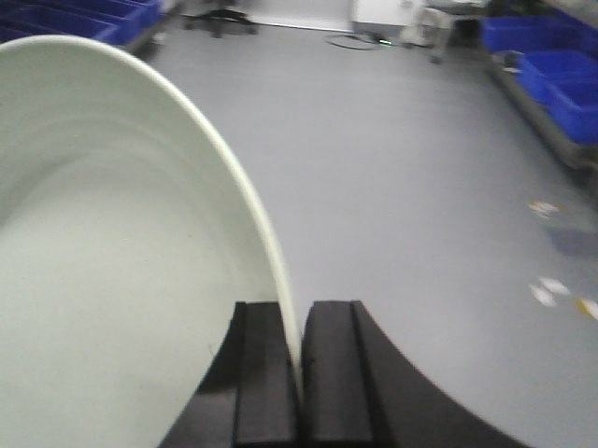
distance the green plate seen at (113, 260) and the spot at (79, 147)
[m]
0.042 m
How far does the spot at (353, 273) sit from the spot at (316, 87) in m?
2.090 m
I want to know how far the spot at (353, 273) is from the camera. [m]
1.517 m
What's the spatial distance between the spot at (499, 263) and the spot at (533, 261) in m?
0.187 m
